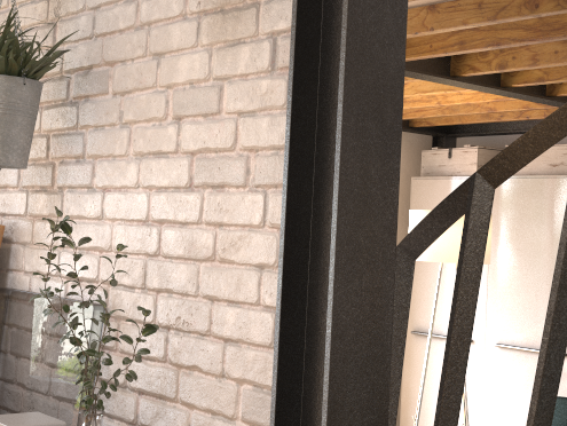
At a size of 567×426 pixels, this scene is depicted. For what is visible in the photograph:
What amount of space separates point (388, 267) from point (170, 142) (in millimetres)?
676

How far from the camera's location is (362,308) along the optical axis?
5.20 feet

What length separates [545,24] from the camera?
13.2 ft

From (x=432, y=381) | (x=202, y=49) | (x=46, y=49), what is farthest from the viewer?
(x=432, y=381)

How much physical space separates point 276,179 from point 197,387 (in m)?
0.45

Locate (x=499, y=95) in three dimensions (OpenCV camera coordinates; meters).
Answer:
(1.17, -0.63, 5.41)

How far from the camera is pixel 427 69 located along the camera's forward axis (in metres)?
4.95

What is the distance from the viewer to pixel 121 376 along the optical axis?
2210mm

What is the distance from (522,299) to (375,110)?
16.9 ft

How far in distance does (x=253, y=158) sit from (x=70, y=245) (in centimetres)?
47

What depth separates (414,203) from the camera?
287 inches

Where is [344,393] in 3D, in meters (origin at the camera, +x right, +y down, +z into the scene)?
(0.09, 0.28, 1.57)

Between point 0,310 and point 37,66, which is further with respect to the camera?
point 0,310

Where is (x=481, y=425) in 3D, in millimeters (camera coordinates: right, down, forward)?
(1308, 1400, 6709)

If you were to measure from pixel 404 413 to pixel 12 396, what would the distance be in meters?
5.04

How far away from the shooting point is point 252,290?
1.86 metres

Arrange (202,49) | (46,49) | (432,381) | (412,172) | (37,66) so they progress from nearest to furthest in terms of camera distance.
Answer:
(202,49) < (37,66) < (46,49) < (432,381) < (412,172)

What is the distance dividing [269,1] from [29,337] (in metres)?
1.13

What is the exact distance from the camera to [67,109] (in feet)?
8.15

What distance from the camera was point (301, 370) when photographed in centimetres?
167

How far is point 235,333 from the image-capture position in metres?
1.90

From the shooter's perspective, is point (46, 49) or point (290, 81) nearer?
point (290, 81)

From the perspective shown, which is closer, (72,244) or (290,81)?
(290,81)
